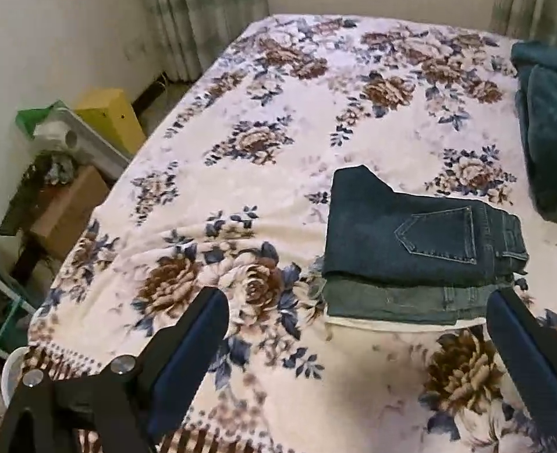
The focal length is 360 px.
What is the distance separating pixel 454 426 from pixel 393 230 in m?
0.34

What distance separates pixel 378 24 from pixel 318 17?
28.4cm

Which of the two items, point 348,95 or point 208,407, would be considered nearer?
point 208,407

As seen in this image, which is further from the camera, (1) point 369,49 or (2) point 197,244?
(1) point 369,49

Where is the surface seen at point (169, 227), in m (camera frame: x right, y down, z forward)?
(-0.250, 0.007, 0.787)

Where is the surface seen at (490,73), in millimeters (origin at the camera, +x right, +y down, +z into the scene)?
(689, -507, 942)

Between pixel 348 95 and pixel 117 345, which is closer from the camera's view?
pixel 117 345

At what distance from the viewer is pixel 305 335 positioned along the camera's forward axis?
0.59 meters

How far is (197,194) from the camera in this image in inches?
32.83

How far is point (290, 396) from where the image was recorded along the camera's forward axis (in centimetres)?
53.3

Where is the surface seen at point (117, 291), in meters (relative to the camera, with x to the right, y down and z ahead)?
(-0.356, 0.145, 0.716)

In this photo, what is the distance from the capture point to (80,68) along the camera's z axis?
4.895 ft

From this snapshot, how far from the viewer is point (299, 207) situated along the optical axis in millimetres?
754

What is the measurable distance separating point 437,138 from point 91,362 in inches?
37.94

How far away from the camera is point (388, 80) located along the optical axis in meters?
0.99

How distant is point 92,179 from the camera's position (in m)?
1.40

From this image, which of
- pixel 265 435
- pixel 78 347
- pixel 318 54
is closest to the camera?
pixel 265 435

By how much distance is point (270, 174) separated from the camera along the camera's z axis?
0.83 m

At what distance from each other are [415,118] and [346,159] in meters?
0.25

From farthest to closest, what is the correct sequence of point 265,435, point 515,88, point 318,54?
1. point 318,54
2. point 515,88
3. point 265,435

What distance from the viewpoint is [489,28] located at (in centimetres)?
125.6

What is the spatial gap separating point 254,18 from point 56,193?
4.206 ft

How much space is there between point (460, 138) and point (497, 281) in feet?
1.59
